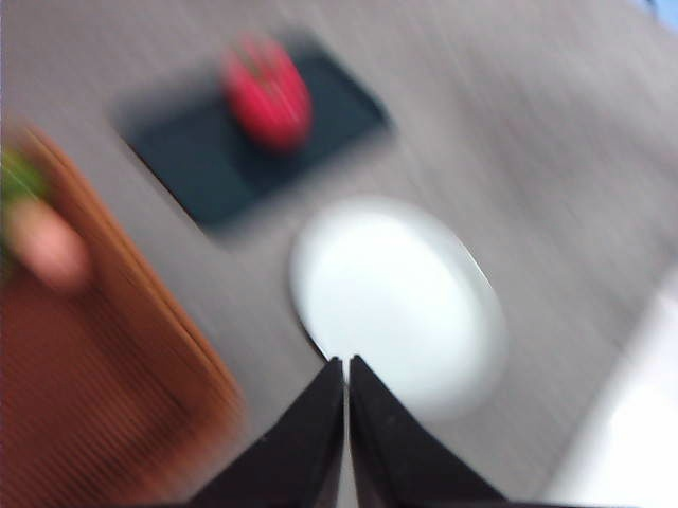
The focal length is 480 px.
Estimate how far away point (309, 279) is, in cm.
44.8
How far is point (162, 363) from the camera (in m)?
0.367
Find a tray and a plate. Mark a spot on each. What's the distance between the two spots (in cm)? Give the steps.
Tray: at (212, 160), depth: about 50.0 cm
Plate: at (397, 308), depth: about 45.5 cm
Difference in the image plane: about 24.0 cm
Depth difference = 50.0 - 45.5 = 4.5 cm
Distance = sqrt(difference in the image plane^2 + depth difference^2) = sqrt(24.0^2 + 4.5^2) = 24.4 cm
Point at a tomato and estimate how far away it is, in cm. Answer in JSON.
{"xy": [267, 92], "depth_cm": 49.9}
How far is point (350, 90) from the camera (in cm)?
59.6
